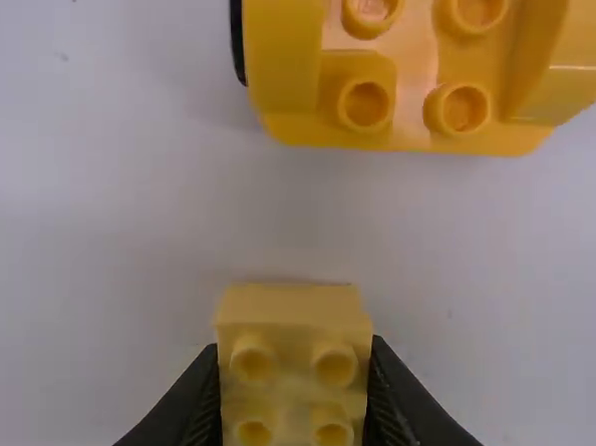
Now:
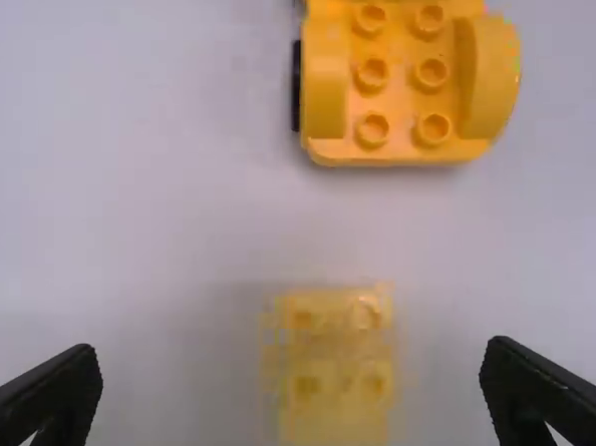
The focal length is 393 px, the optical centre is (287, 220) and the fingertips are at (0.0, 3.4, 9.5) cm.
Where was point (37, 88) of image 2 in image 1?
out of view
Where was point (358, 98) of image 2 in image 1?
[345, 39]
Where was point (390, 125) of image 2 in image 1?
[391, 96]
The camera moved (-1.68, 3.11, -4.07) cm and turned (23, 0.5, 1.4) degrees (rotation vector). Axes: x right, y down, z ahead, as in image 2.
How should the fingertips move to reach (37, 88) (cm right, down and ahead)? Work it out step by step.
Match in image 1: out of view, so can't triangulate
Estimated depth ≈ 14.2 cm
Right of the camera ≈ -9.2 cm
Down from the camera ≈ -4.8 cm
From the fingertips = (right, down, depth) − fingertips = (-9.2, -4.8, 14.2) − (0.0, 3.4, 9.5) = (-9.2, -8.2, 4.7) cm
Between the fingers? no
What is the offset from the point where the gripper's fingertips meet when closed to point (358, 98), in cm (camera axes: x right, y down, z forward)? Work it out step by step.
Match in image 1: (345, 39)
Lens distortion: small
Corrected for the turn = (345, 39) rotated by (-23, -0.5, -1.4) degrees = (334, 207)
Disparity in y = 207 − 98 = 109 px
Pixels from centre = 207 − 220 = -13 px
Depth = (focal length × move down − pixels from centre × move ahead) / disparity = (393 × 3.11 − (-13) × (-4.07)) / 109 = (1222.23 − 52.91) / 109 = 1169.32 / 109 = 10.7 cm
Right of the camera = (x − centre x) × depth / focal length = (358 − 287) × 10.7 / 393 = 1.9 cm
Down from the camera = (y − centre y) × depth / focal length = (98 − 220) × 10.7 / 393 = -3.3 cm
From the fingertips = (right, down, depth) − fingertips = (1.9, -3.3, 10.7) − (0.0, 3.4, 9.5) = (1.9, -6.7, 1.2) cm
Between the fingers? no
